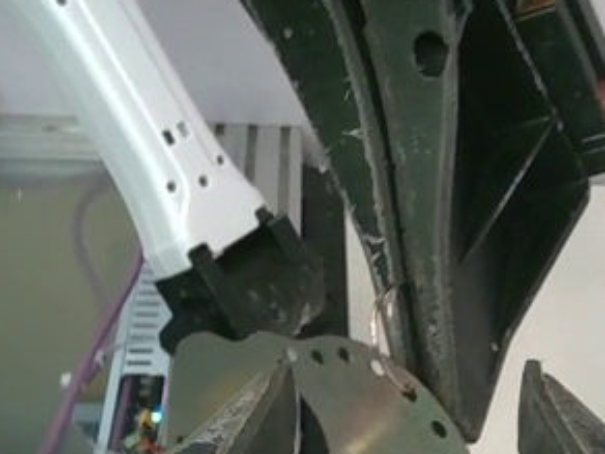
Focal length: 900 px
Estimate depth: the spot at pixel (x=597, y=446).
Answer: Looking through the camera, the spot at pixel (x=597, y=446) is about 100 millimetres away.
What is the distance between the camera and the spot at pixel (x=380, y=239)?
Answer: The image puts the spot at pixel (x=380, y=239) at a depth of 194 millimetres.
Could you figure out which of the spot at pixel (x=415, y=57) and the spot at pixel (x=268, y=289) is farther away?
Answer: Of the spot at pixel (x=415, y=57) and the spot at pixel (x=268, y=289), the more distant from the viewpoint is the spot at pixel (x=268, y=289).
